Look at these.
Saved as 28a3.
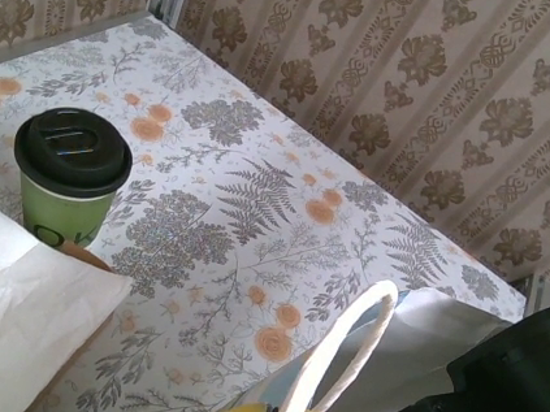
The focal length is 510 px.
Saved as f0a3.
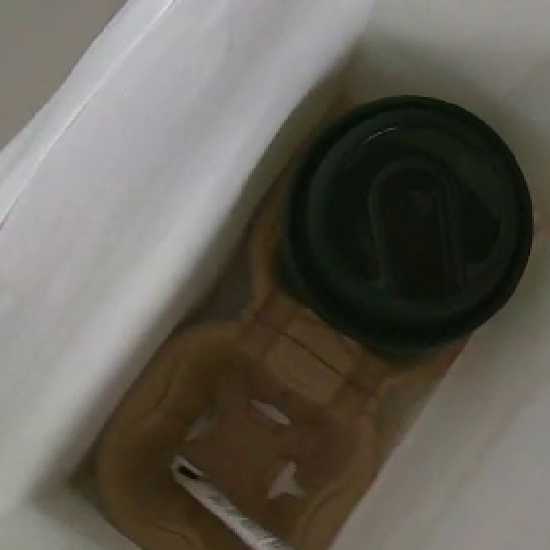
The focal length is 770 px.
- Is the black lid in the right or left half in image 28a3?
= left
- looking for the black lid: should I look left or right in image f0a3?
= right
